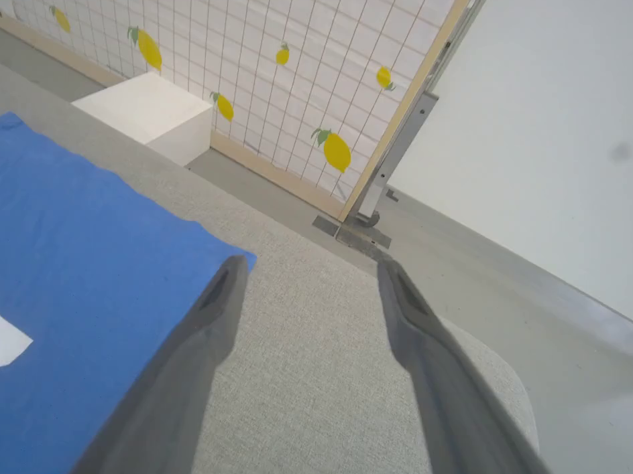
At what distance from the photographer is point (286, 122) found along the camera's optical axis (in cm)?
85.7

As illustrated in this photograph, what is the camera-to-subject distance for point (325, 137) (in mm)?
840

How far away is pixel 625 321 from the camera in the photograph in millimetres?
1125

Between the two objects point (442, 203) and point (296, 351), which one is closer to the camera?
point (296, 351)

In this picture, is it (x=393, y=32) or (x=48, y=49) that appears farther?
(x=48, y=49)

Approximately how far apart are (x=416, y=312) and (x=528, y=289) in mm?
1192

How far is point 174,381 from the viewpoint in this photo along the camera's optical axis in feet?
0.207

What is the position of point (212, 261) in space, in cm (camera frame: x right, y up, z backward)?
(-11.0, -2.6, -34.4)

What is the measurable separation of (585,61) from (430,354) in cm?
89.3

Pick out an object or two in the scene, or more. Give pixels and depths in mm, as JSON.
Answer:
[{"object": "garment", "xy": [38, 217], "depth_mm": 306}, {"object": "lemon-print grid panel", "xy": [272, 76], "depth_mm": 792}, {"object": "pale wall", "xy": [575, 130], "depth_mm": 766}, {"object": "white box", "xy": [145, 107], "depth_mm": 818}]

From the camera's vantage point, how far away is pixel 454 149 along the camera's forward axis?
902 millimetres

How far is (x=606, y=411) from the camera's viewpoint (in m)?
0.874

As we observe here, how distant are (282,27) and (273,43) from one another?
41 millimetres

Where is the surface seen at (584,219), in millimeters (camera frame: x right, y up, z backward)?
(699, 46, -882)

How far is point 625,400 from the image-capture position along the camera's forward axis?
0.917 meters

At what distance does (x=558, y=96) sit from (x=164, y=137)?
0.911m

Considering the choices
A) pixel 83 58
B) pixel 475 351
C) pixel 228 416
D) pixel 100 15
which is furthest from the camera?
pixel 83 58

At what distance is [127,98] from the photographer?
0.824 meters
